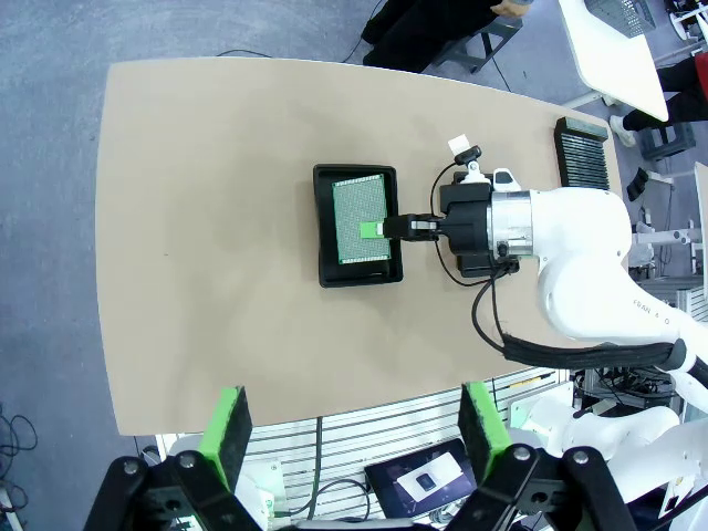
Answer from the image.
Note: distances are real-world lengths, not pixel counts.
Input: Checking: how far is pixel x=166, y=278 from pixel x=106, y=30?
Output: 141 cm
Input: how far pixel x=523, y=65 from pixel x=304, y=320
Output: approx 218 cm
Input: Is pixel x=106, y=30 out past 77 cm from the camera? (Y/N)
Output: Y
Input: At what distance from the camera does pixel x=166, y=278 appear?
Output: Looks like 54 cm.
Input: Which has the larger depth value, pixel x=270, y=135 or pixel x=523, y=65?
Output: pixel x=523, y=65
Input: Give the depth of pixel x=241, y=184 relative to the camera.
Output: It's 58 cm away.
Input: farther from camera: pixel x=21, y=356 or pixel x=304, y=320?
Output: Pixel x=21, y=356 is further away.
